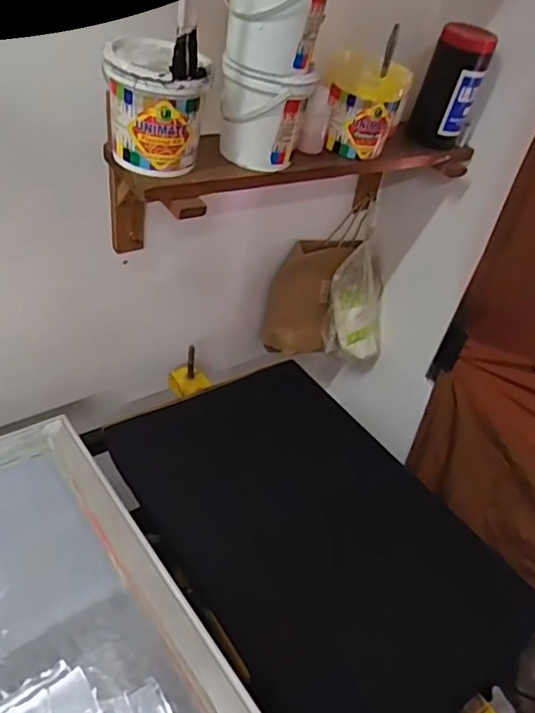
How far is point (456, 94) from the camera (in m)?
0.854
